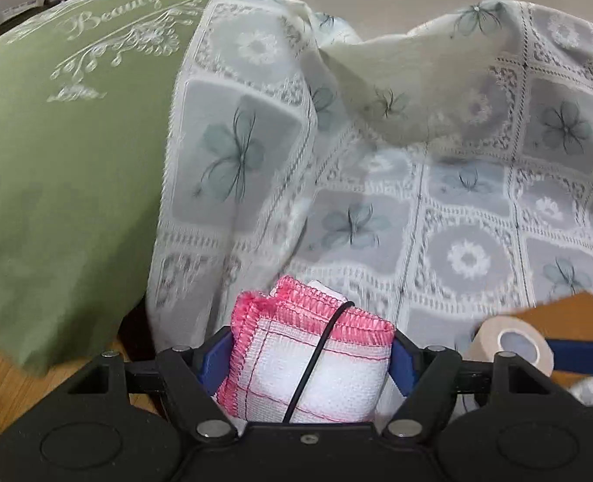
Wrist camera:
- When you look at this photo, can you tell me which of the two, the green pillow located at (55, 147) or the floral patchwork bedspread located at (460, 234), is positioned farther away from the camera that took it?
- the floral patchwork bedspread
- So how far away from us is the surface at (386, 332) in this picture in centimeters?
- 12.8 centimetres
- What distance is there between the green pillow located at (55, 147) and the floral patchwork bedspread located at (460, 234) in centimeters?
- 36.0 centimetres
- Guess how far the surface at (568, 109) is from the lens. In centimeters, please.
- 25.5 centimetres
